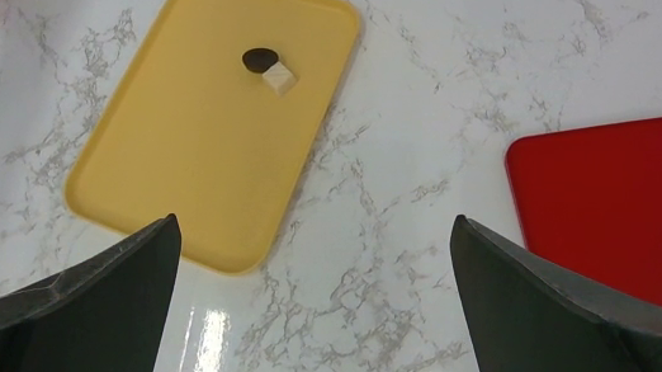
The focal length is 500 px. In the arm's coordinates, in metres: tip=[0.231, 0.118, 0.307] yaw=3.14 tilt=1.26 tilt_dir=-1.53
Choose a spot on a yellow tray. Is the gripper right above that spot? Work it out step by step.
Yellow tray: pixel (169, 161)
Going straight down, the gripper lands at: (361, 318)
Offset right in the picture ≈ -0.184 m
Offset up in the picture ≈ 0.153 m
Picture right, in the arm's axes = (cos(yaw), sin(yaw)) = (cos(3.14), sin(3.14)) = (-1.000, 0.002)
Picture up, in the arm's axes = (-sin(yaw), cos(yaw)) = (-0.002, -1.000)
Move = offset right * picture right + offset up * picture up = -0.184 * (-1.000, 0.002) + 0.153 * (-0.002, -1.000) = (0.184, -0.153) m
New position = tip + move = (0.231, 0.118) + (0.184, -0.153) = (0.415, -0.035) m
Length of the move = sqrt(0.184^2 + (-0.153)^2) = 0.239 m
Lined up (within 0.02 m)? 0.239 >= 0.02, so no
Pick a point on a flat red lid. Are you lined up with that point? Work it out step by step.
Flat red lid: pixel (625, 199)
Going straight down, the gripper lands at: (361, 318)
Offset right in the picture ≈ 0.232 m
Offset up in the picture ≈ 0.091 m
Picture right, in the arm's axes = (cos(yaw), sin(yaw)) = (cos(3.14), sin(3.14)) = (-1.000, 0.002)
Picture up, in the arm's axes = (-sin(yaw), cos(yaw)) = (-0.002, -1.000)
Move = offset right * picture right + offset up * picture up = 0.232 * (-1.000, 0.002) + 0.091 * (-0.002, -1.000) = (-0.232, -0.091) m
New position = tip + move = (0.231, 0.118) + (-0.232, -0.091) = (-0.001, 0.027) m
Length of the move = sqrt((-0.232)^2 + (-0.091)^2) = 0.249 m
Lined up (within 0.02 m)? 0.249 >= 0.02, so no
